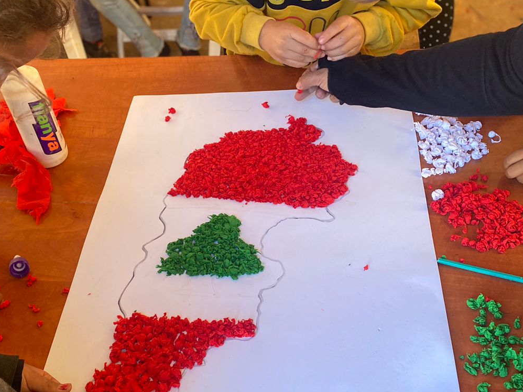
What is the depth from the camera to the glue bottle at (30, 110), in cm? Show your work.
Edge pixels: (15, 69), (55, 166)
True size across the view: about 17.4 cm
Size in the image = sqrt((55 - 15)^2 + (166 - 69)^2) = 105 px
Focal length: about 570 px
Distance = focal length * true size / size in the image = 570 * 17.4 / 105 = 94.5 cm
